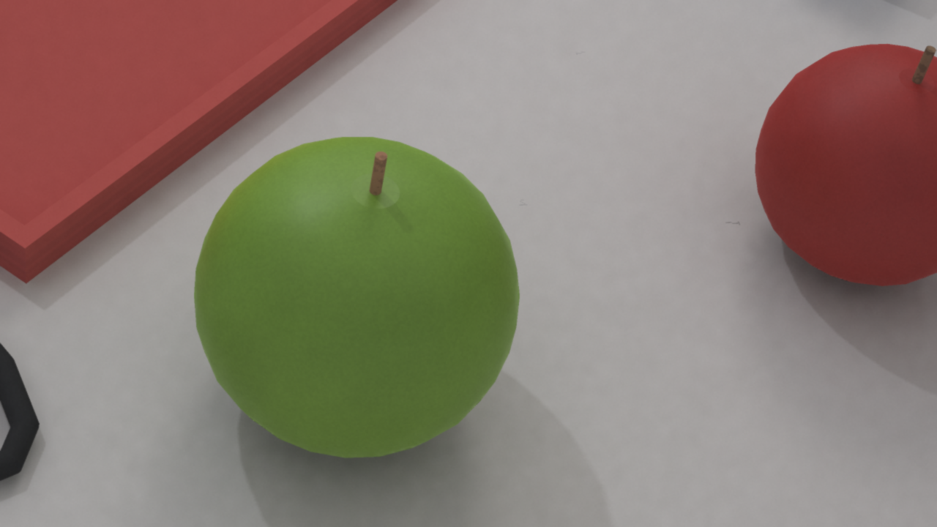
Prompt: What is the depth value of the spot at (291, 277) (cm)?
Response: 36.0 cm

Prompt: quick q: the spot at (394, 257) under 20 cm from the cam? True or false?
Response: false

Prompt: Work out how far the spot at (198, 362) is from the camera's viewpoint. Measure in cm.
Response: 41.5 cm

Prompt: Where along the depth axis is the spot at (41, 169), counting from the camera (cm)?
Response: 44.4 cm

Prompt: Tell me how far into the scene the spot at (836, 125) sits, measured from the camera. Measure in cm.
Response: 43.2 cm

